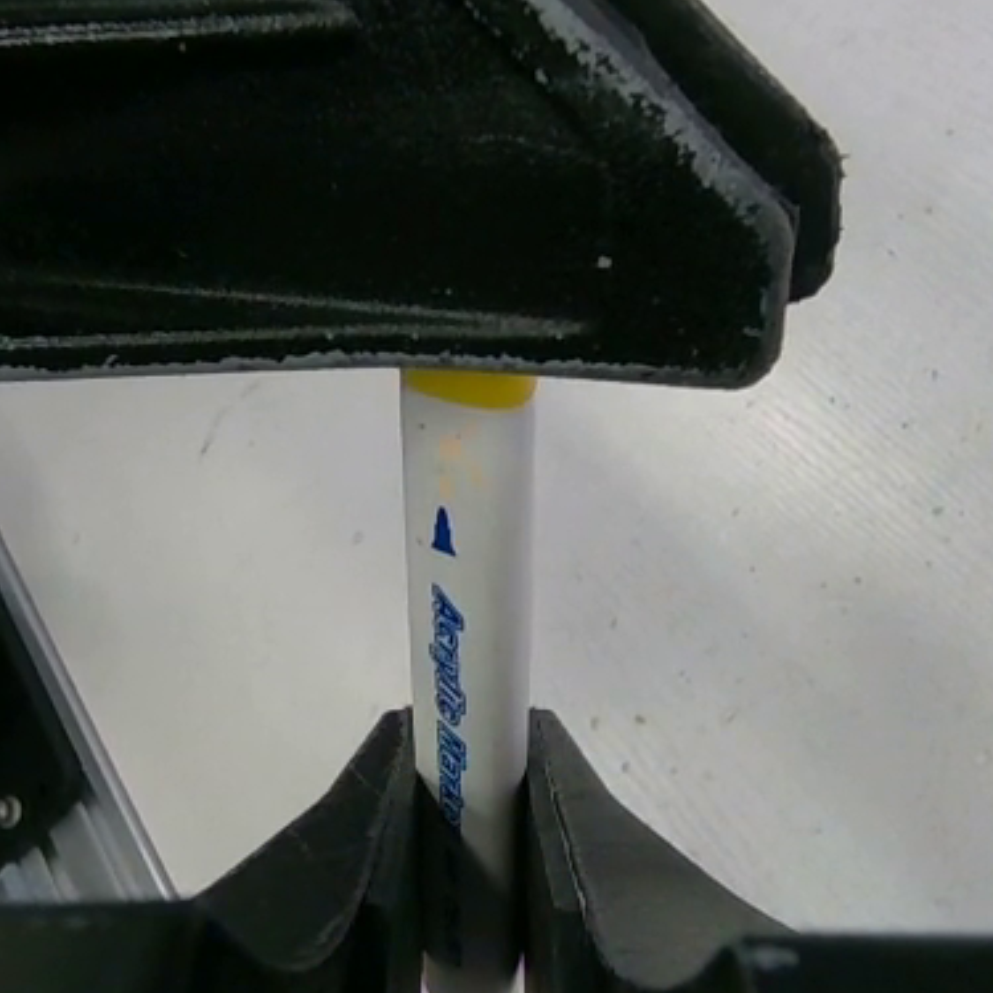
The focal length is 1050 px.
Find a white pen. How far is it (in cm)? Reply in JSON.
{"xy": [467, 565], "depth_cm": 9.9}
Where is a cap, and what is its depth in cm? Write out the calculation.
Pixel: (467, 393)
Edges: (403, 386), (532, 393)
Size in pixels = √((532 - 403)² + (393 - 386)²) = 129 px
Physical size ≈ 1.1 cm
Depth = focal length · physical size / size in pixels = 1050 · 1.1 / 129 = 9.0 cm
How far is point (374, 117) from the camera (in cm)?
7.1
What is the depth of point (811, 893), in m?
0.30
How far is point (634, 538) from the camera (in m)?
0.35
